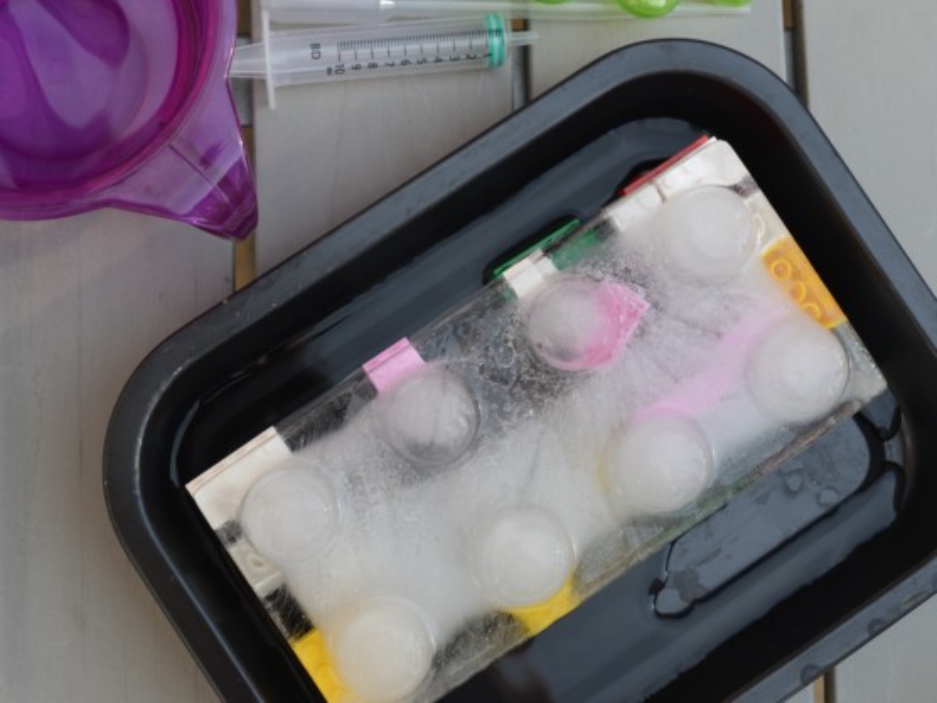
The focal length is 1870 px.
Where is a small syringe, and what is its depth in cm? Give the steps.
Location: (378, 51)
Edges: (230, 68), (536, 37)
Size in pixels = sqrt((536 - 230)**2 + (68 - 37)**2) = 308 px
Actual size ~ 10.6 cm
Depth = focal length * actual size / size in pixels = 1870 * 10.6 / 308 = 64.4 cm
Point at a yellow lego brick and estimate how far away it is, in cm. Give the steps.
Location: (801, 282)
Edges: (771, 245), (836, 324)
Size in pixels = sqrt((836 - 771)**2 + (324 - 245)**2) = 102 px
Actual size ~ 3.3 cm
Depth = focal length * actual size / size in pixels = 1870 * 3.3 / 102 = 60.5 cm
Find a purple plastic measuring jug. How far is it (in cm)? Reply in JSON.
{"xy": [42, 29], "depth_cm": 62.2}
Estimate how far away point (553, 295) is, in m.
0.600
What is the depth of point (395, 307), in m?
0.638
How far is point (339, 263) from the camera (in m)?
0.601
